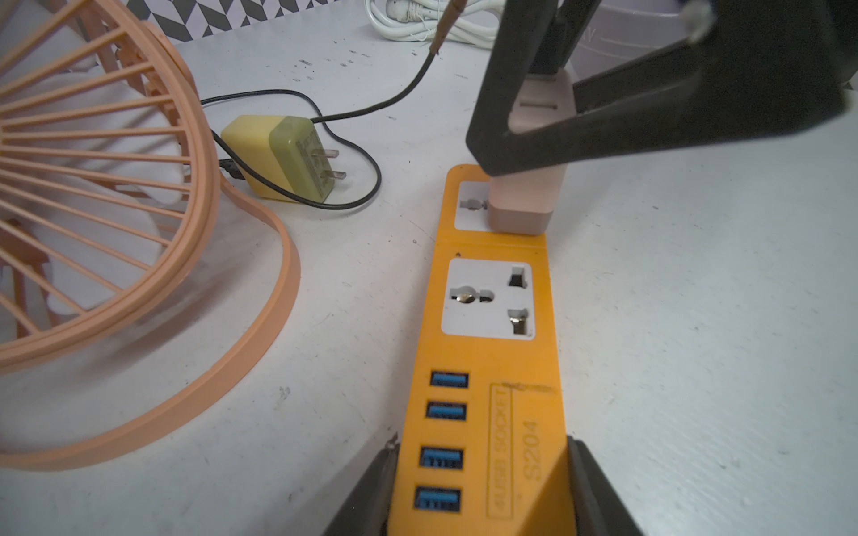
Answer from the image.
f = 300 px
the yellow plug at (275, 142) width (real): 4.4 centimeters
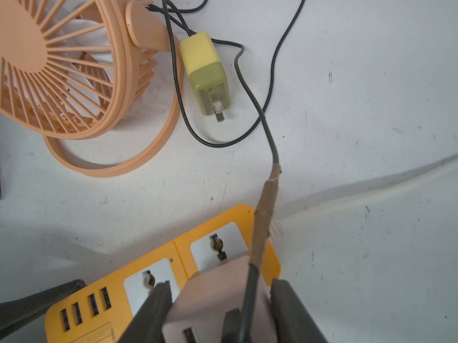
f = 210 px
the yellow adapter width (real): 2.6 centimeters
